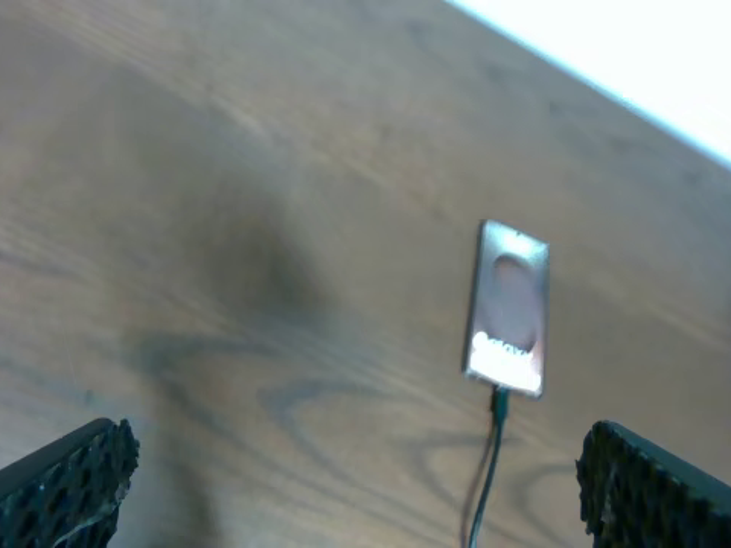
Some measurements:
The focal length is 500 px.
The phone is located 397mm from the end effector's fingertips.
